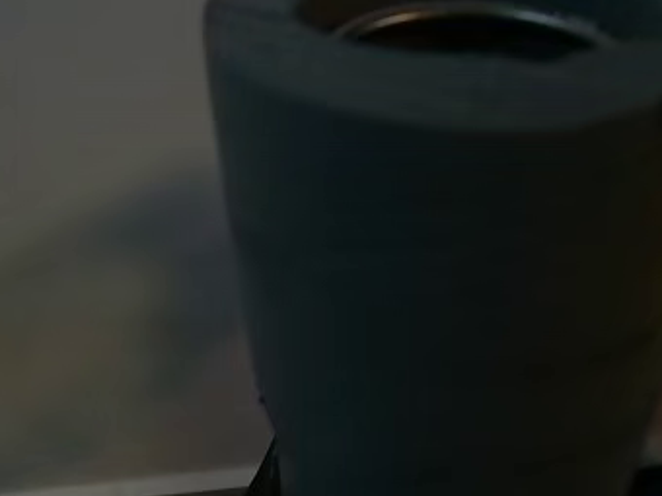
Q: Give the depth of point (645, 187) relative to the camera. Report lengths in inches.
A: 1.8 inches
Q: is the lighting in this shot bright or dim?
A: It's dim, with most of the frame in shadow.
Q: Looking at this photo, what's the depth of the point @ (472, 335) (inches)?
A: 2.0 inches
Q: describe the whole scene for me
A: A dark, grey-teal tapered round object fills most of the frame, very close to the camera, with a shiny curved rim visible in its top opening. Behind it is a blurry greyish surface with a soft shadow, and a pale strip runs along the bottom left. The image is dim and I can't tell exactly what the object is.
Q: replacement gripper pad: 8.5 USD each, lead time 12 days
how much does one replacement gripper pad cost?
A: One replacement gripper pad costs 8.5 USD.
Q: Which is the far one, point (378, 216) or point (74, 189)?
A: Point (74, 189)
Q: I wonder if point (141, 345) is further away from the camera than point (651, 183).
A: Yes
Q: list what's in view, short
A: dark tapered round object, shiny metallic rim, blurry greyish backdrop, pale strip
